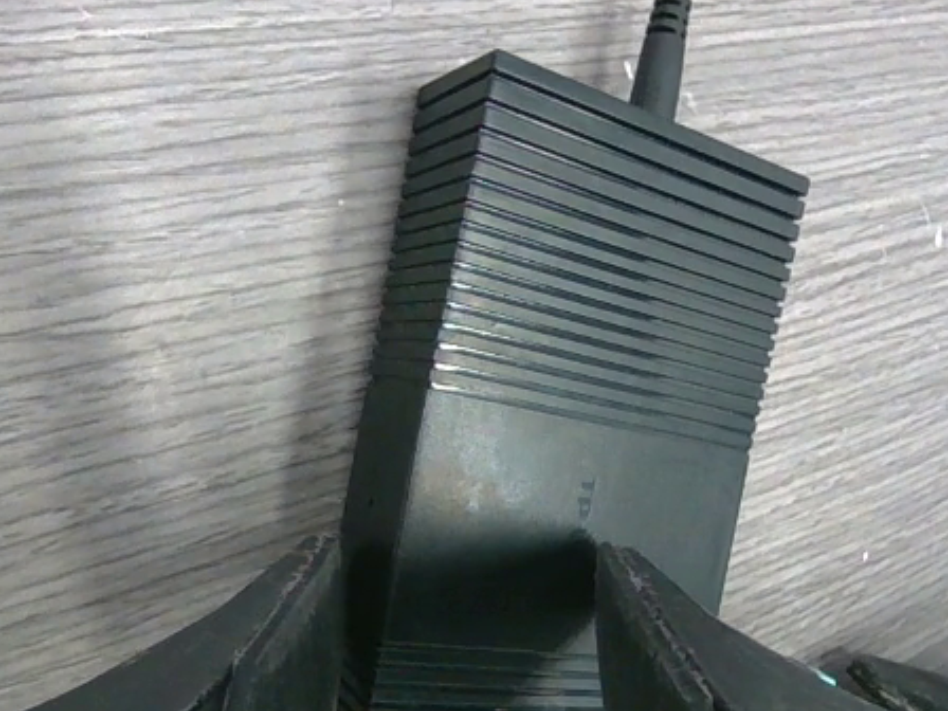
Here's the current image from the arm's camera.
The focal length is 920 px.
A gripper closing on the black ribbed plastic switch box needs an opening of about 6.7 centimeters.
